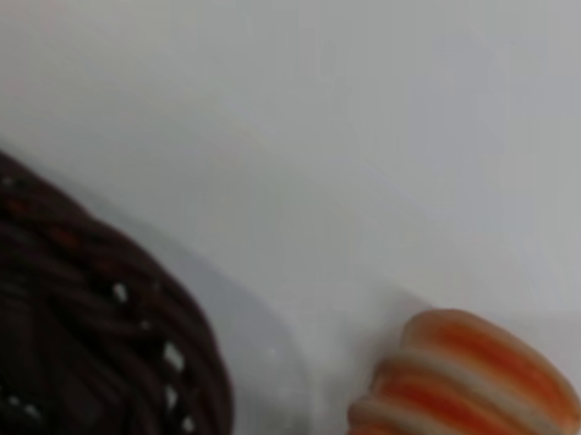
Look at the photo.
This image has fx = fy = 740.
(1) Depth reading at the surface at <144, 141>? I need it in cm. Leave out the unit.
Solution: 25
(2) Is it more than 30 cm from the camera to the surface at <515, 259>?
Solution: nope
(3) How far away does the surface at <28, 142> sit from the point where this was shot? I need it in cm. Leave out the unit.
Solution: 25
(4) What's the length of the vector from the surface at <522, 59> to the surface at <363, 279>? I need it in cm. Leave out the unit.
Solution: 9
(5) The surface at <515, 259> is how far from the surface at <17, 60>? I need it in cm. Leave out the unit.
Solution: 18
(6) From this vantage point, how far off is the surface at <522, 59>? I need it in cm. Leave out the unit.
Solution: 25
